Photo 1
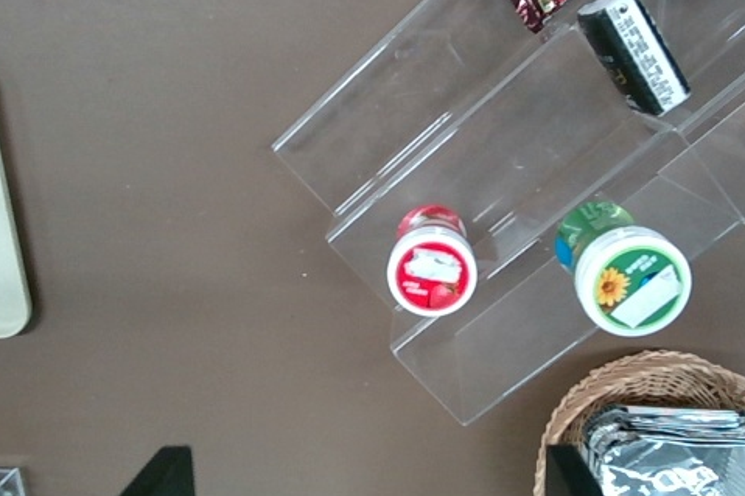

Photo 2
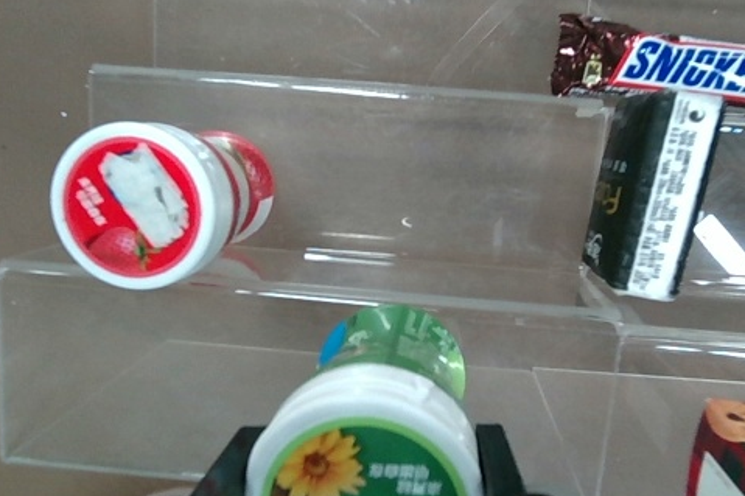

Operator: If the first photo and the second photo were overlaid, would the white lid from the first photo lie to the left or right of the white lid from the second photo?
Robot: Right
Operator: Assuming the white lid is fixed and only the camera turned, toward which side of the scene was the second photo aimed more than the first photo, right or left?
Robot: Right
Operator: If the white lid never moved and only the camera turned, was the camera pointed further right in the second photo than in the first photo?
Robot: Yes
